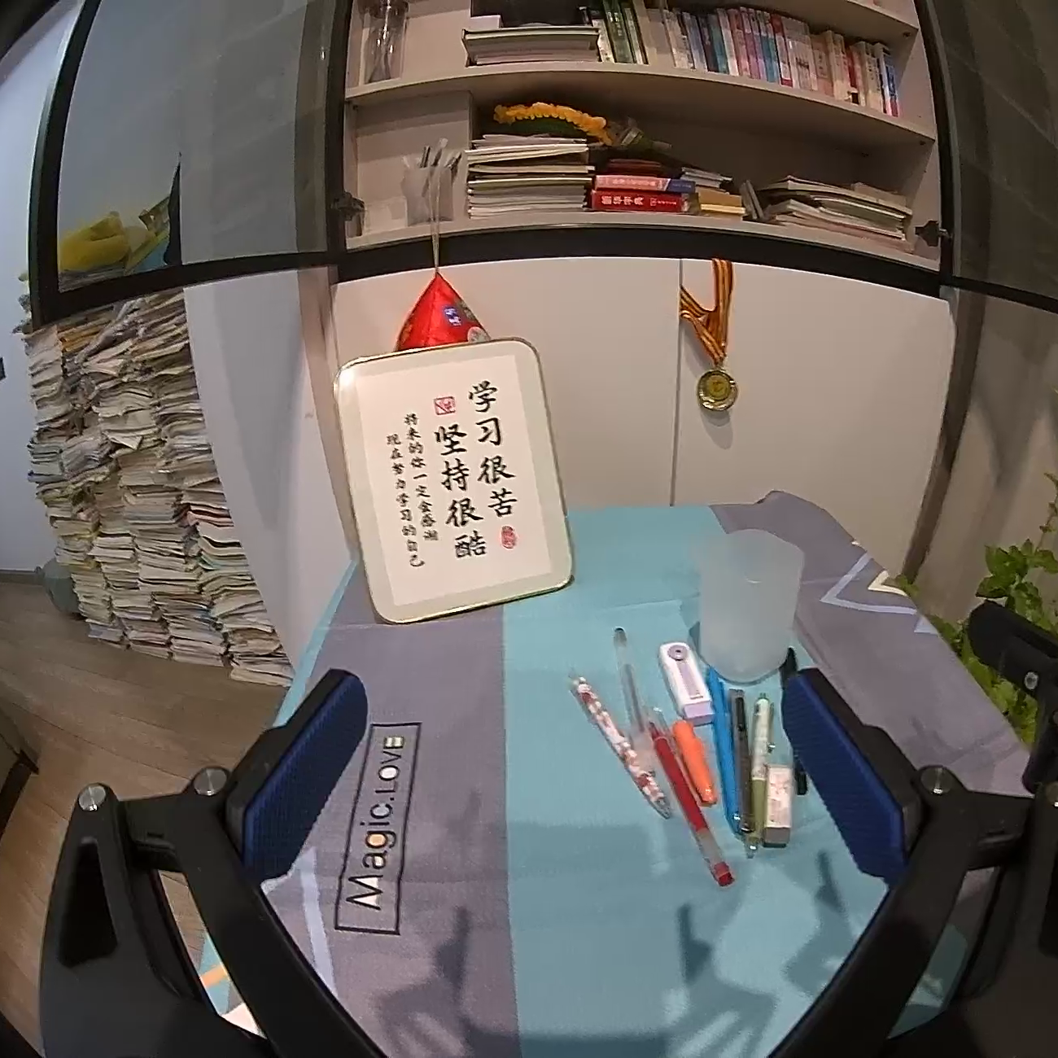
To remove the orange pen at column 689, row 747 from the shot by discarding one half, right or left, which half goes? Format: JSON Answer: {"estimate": "right"}
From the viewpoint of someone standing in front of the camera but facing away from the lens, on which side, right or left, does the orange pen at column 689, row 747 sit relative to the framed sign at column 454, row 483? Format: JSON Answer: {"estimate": "right"}
